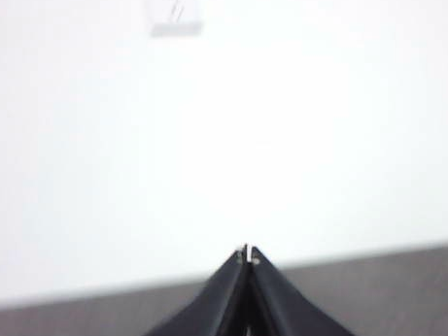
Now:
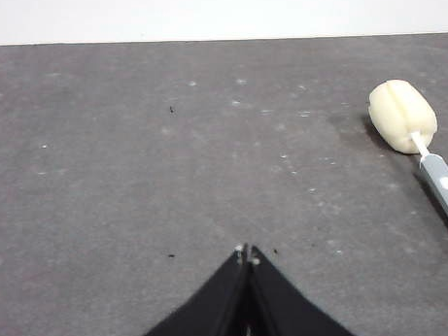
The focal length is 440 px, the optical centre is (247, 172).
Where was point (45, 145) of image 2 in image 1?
out of view
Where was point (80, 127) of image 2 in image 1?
out of view
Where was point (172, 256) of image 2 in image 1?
out of view
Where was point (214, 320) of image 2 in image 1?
on the gripper
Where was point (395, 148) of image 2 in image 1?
out of view
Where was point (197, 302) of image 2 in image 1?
on the gripper
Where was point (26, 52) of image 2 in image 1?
[30, 319]
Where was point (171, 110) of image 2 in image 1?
out of view
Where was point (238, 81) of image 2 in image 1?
out of view
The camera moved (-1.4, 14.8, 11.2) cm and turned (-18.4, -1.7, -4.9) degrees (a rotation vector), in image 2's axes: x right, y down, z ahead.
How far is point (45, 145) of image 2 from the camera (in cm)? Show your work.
Same point in image 1: out of view, so can't triangulate
Depth by eye: about 43.1 cm
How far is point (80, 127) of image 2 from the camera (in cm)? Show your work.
Same point in image 1: out of view, so can't triangulate
Depth by eye: about 46.3 cm
